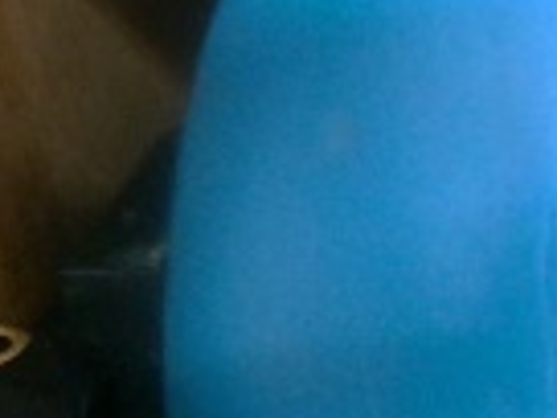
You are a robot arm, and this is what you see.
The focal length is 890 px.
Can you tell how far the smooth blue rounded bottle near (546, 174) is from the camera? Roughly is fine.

approximately 63 millimeters

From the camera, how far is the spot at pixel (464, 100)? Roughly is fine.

approximately 66 millimeters

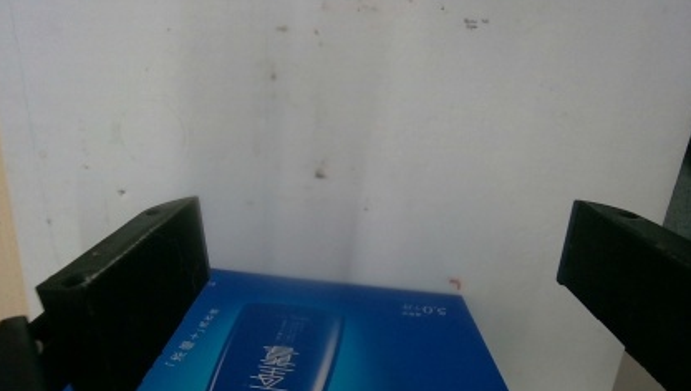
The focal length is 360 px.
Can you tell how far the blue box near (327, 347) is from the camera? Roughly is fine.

approximately 205 millimeters

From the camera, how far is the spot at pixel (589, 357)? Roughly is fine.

approximately 292 millimeters

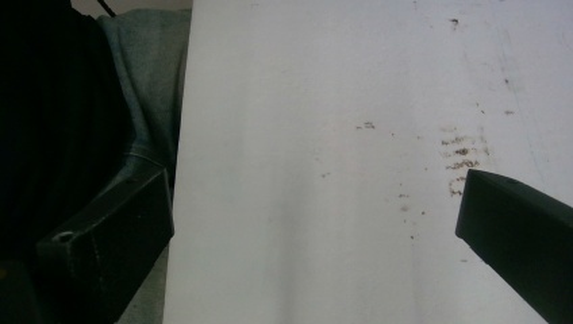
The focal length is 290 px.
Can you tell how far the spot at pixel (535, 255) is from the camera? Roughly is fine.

approximately 71 millimeters

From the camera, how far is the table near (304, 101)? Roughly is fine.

approximately 258 millimeters

